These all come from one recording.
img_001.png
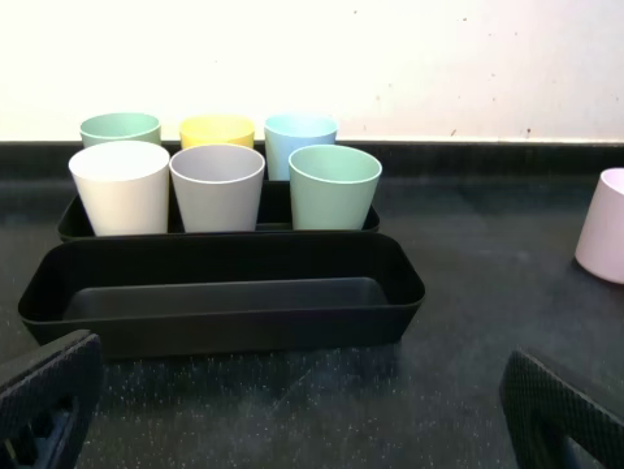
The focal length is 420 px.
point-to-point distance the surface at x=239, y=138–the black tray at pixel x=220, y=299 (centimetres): 15.0
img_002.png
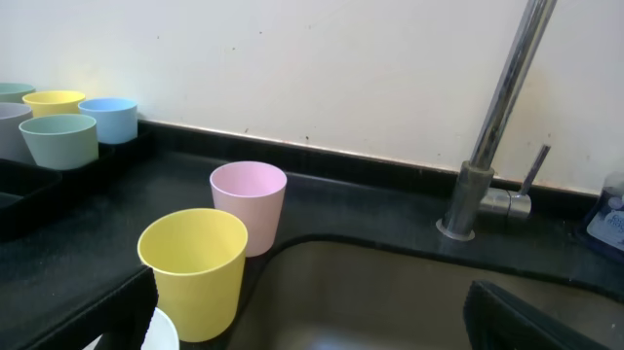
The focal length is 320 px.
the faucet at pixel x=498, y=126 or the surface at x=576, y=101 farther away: surface at x=576, y=101
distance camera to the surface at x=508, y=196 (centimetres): 39.4
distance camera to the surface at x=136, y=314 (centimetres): 8.8
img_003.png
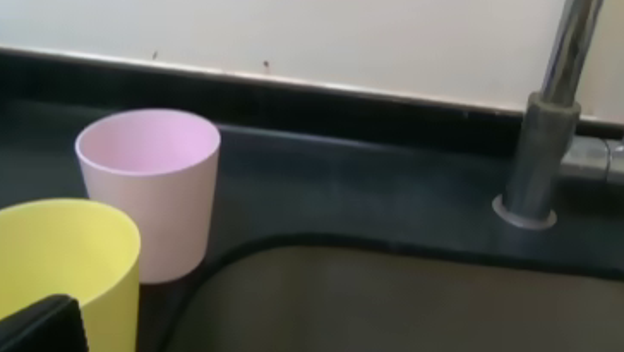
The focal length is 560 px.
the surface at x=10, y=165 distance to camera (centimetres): 45.6
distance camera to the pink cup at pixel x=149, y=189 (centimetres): 30.3
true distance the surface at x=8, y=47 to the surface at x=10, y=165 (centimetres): 14.1
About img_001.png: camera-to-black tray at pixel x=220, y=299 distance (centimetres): 32.0
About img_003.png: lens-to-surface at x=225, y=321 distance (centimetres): 36.5
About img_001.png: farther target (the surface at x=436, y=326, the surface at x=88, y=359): surface at x=436, y=326
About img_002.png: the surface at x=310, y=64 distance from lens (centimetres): 46.6
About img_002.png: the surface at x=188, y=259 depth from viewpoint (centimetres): 27.7
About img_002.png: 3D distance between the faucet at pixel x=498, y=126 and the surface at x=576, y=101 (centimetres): 18.4
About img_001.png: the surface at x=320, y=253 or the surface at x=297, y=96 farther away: surface at x=297, y=96
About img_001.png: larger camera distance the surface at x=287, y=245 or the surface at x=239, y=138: surface at x=239, y=138
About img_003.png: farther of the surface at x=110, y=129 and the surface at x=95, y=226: surface at x=110, y=129
